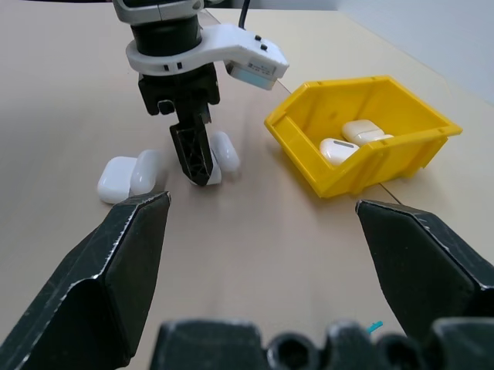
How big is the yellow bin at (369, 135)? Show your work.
Actual span ~ 13.1 cm
Opposite edges: (328, 81), (400, 176)
Apparent span = sqrt((400 - 328)**2 + (176 - 81)**2) = 119 px
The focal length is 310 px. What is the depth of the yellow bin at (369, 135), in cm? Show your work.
Distance from the camera = focal length * actual span / apparent span = 310 * 13.1 / 119 = 34.1 cm
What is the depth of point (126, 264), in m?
0.064
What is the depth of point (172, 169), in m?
0.296
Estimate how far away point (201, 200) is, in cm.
27.6
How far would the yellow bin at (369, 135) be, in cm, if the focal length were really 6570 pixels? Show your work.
Distance from the camera = focal length * actual span / apparent span = 6570 * 13.1 / 119 = 723.3 cm
